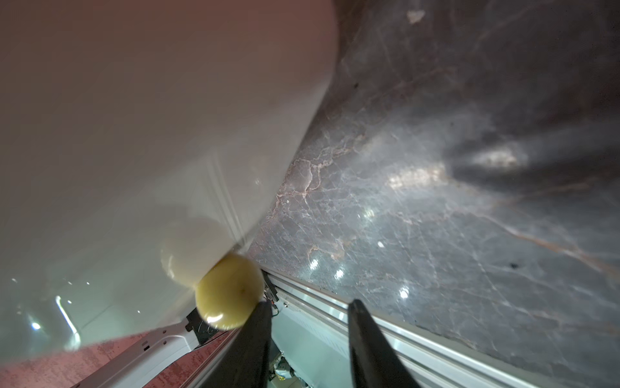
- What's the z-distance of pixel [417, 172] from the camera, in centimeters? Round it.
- Roughly 11 cm.
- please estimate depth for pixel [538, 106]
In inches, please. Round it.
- Roughly 3 in.
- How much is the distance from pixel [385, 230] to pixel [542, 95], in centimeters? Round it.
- Roughly 10 cm.
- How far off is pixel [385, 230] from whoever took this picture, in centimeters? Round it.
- Roughly 15 cm.
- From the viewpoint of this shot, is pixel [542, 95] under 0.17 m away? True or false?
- True.
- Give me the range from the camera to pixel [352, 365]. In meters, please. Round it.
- Roughly 0.09 m.
